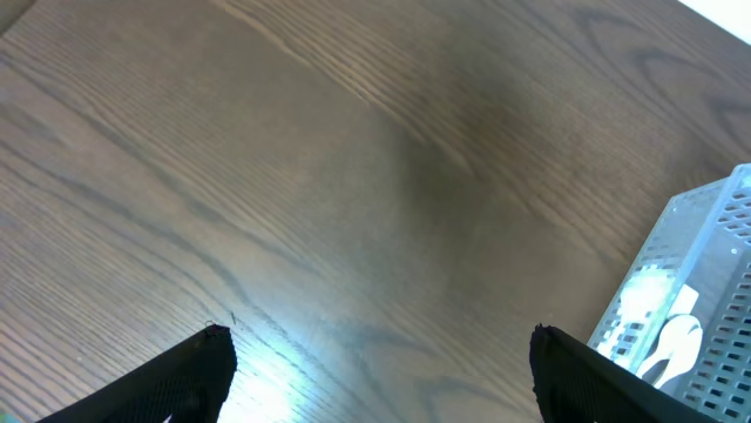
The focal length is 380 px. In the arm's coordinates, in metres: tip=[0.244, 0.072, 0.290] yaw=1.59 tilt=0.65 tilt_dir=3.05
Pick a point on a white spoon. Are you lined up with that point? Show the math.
White spoon: pixel (682, 362)
Going straight down, the gripper lands at: (350, 299)
Error right in the image ~ 0.339 m
Error up in the image ~ -0.061 m
Image right, in the arm's axes = (cos(yaw), sin(yaw)) = (cos(1.59), sin(1.59)) = (-0.019, 1.000)
Image up, in the arm's axes = (-sin(yaw), cos(yaw)) = (-1.000, -0.019)
Move = error right * image right + error up * image up = 0.339 * (-0.019, 1.000) + (-0.061) * (-1.000, -0.019) = (0.055, 0.340) m
Target = tip + move = (0.244, 0.072) + (0.055, 0.340) = (0.299, 0.412) m
Length of the move = sqrt(0.055**2 + 0.340**2) = 0.344 m
Lined up (within 0.02 m)? 0.344 >= 0.02, so no
